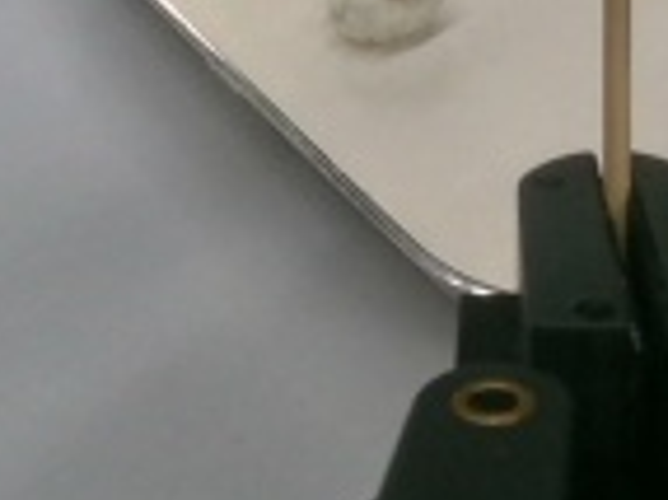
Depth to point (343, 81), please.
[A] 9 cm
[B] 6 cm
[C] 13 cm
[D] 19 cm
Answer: [D]
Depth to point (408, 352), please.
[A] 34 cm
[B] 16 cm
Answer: [B]
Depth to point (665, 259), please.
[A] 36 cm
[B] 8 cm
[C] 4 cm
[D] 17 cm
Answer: [B]
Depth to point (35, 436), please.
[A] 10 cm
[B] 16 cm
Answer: [B]
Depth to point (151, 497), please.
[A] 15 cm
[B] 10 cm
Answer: [A]
